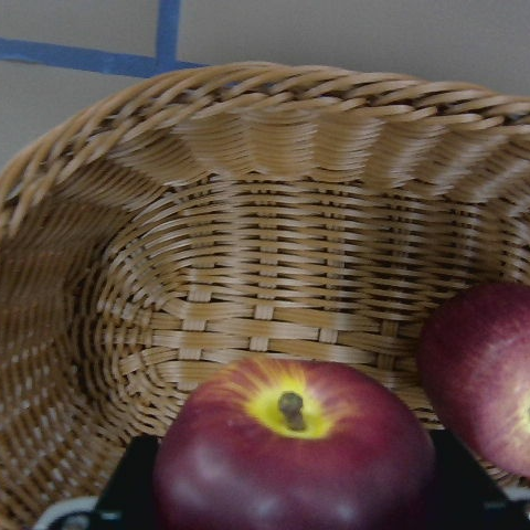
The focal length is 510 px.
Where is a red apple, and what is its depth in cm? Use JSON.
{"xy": [279, 444], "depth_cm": 13.9}
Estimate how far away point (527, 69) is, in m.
0.255
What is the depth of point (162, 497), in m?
0.133
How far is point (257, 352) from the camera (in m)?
0.259
